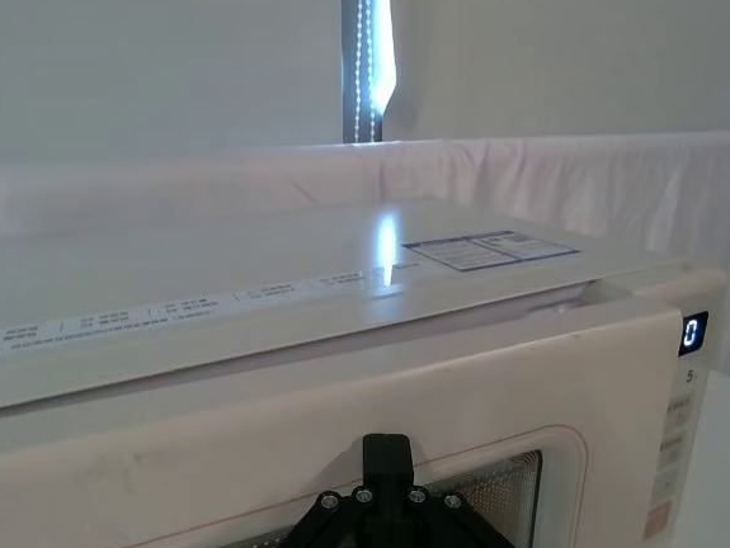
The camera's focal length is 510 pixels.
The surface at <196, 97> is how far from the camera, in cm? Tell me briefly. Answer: The range from the camera to the surface at <196, 97> is 65.3 centimetres.
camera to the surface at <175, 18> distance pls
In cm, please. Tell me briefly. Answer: From the viewpoint of this photo, the surface at <175, 18> is 61.5 centimetres away.
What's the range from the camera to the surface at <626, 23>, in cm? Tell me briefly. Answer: The distance between the lens and the surface at <626, 23> is 86.3 centimetres.
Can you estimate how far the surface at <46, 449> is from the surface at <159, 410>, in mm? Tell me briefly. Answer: The distance separating the surface at <159, 410> and the surface at <46, 449> is roughly 33 millimetres.
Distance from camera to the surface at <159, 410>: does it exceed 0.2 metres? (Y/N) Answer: N
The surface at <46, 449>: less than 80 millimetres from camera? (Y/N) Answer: N
